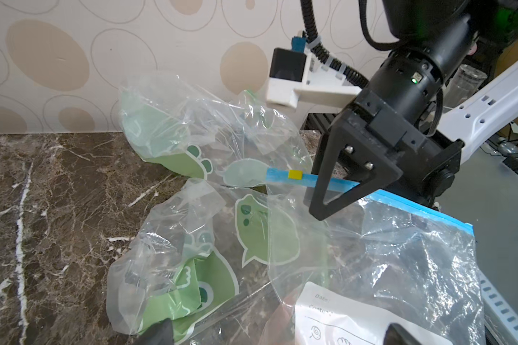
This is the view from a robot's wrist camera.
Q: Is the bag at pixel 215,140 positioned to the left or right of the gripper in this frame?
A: Left
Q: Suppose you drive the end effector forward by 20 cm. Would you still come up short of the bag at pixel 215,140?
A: Yes
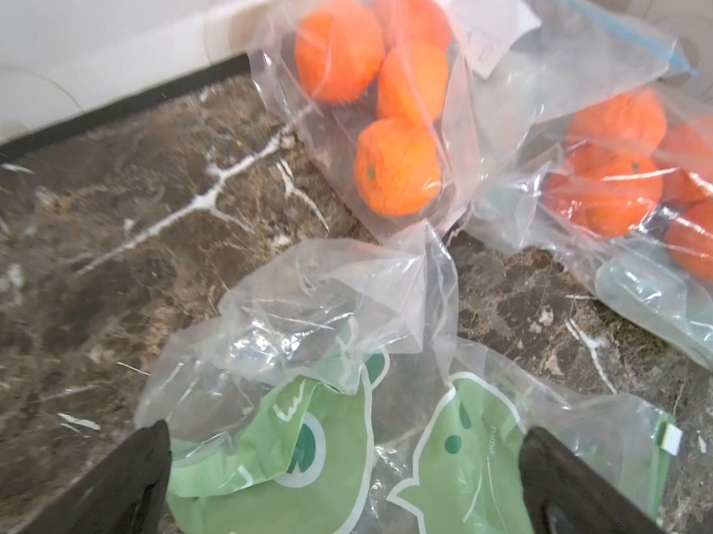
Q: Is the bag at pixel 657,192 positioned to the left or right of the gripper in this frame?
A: Right
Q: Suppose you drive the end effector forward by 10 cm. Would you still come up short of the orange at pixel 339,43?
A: Yes
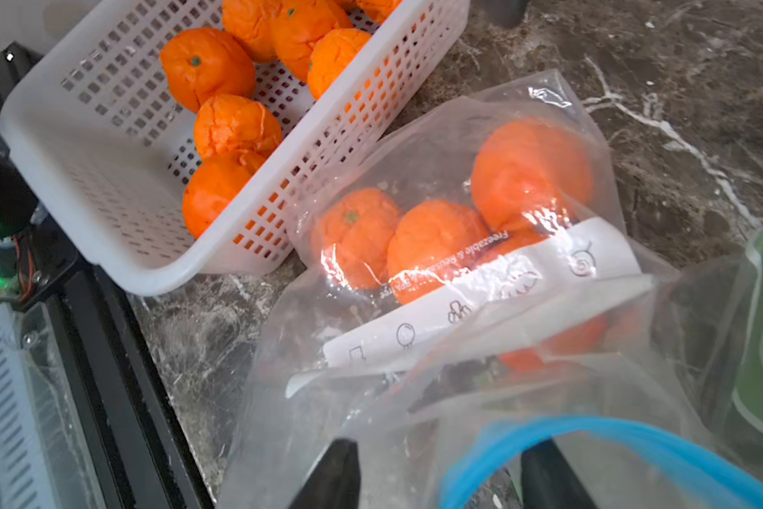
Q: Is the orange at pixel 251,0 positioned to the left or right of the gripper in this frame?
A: Left
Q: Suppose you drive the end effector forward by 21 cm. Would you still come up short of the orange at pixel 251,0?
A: Yes
